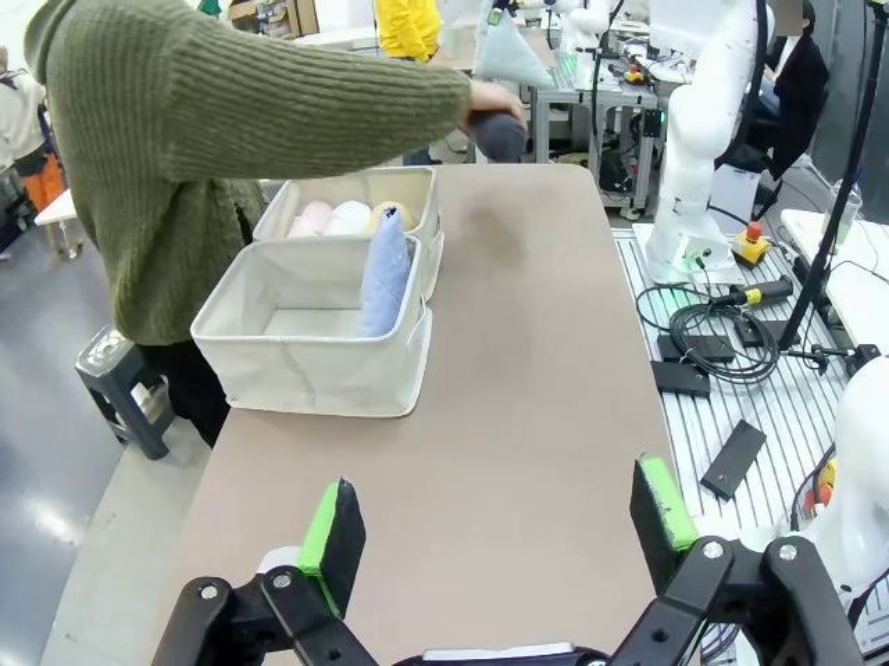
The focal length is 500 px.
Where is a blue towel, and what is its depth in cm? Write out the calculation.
Position in the image: (386, 269)
Edges: (364, 269), (408, 278)
Apparent size = sqrt((408 - 364)^2 + (278 - 269)^2) = 45 px
True size: about 5.8 cm
Distance from the camera = focal length * true size / apparent size = 500 * 5.8 / 45 = 64.4 cm
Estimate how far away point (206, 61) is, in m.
0.426
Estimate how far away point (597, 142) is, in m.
2.434
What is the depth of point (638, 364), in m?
0.683
